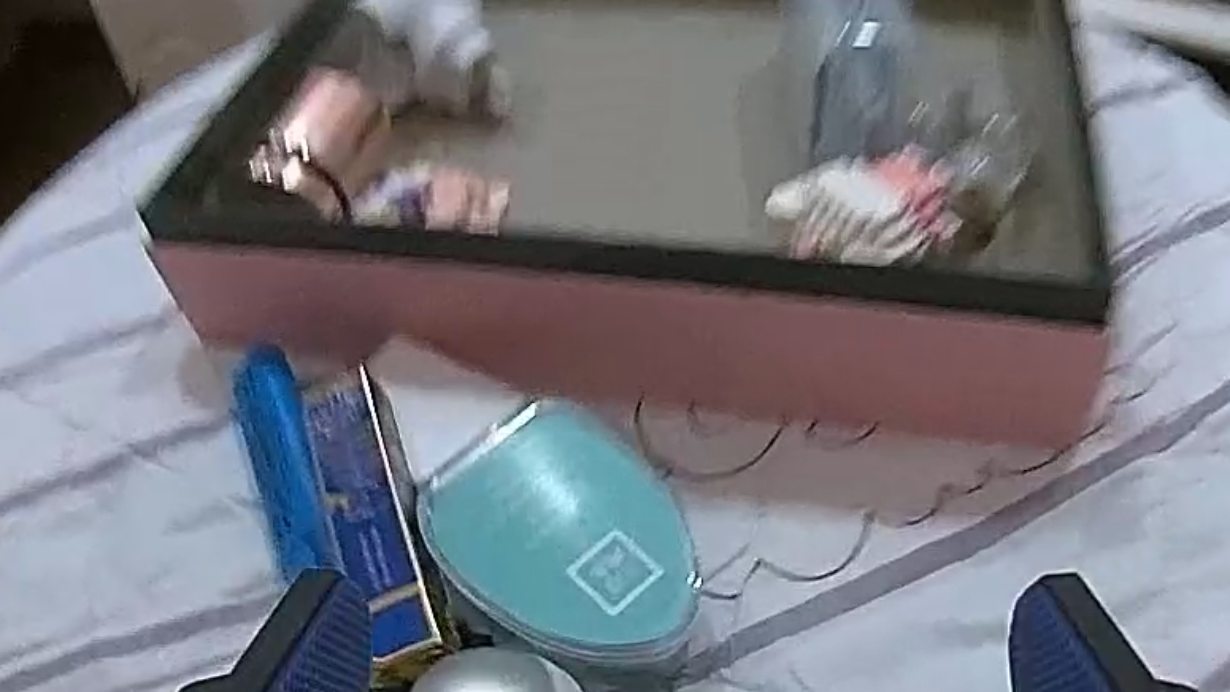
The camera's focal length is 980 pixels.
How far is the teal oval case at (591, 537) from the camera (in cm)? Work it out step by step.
True span ~ 5.2 cm
Edge pixels: (484, 626), (662, 480)
Apparent span = sqrt((662 - 484)**2 + (626 - 480)**2) = 230 px
Distance from the camera = focal length * true span / apparent span = 980 * 5.2 / 230 = 22.2 cm
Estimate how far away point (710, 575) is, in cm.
23.5
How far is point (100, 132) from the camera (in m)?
1.727
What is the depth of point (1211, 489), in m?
0.234
